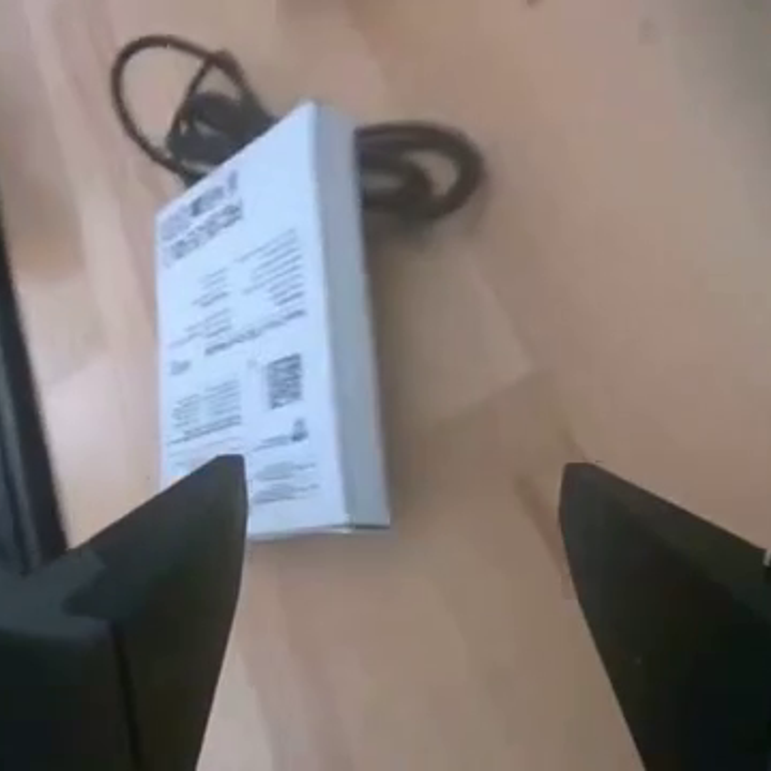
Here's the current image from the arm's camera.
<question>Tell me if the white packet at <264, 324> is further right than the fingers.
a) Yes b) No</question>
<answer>b</answer>
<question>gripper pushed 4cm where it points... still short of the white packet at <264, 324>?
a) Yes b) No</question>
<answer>a</answer>
